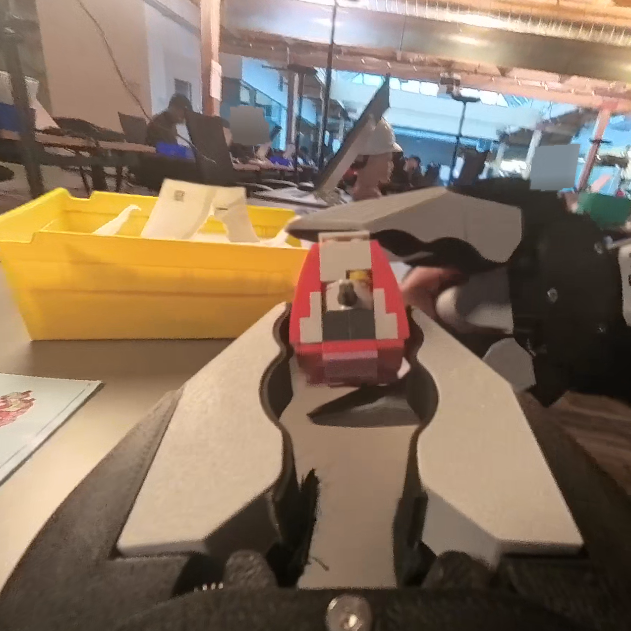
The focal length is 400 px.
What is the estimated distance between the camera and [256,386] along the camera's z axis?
95 millimetres

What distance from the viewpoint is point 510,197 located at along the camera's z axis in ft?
0.549

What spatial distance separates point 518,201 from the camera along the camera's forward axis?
0.555ft

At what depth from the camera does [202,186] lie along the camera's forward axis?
46.0 centimetres

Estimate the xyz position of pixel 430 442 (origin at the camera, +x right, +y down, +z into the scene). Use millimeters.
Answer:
(23, 26, 76)

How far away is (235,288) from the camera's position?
0.397 metres

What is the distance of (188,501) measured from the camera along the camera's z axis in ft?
0.225

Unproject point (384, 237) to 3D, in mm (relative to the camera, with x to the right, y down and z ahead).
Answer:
(26, -28, 147)

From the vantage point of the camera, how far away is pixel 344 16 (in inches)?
209.19

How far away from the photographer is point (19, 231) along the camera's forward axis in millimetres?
391

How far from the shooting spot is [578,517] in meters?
0.060

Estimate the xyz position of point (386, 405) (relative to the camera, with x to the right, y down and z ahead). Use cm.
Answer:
(2.6, 3.2, 13.6)
